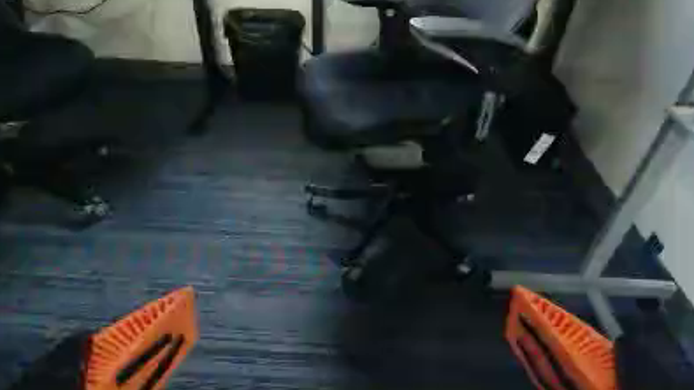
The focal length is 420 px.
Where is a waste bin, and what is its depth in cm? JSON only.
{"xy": [266, 37], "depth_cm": 199.0}
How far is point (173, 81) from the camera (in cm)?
236.8
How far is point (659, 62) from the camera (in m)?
1.38
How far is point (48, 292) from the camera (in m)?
1.23
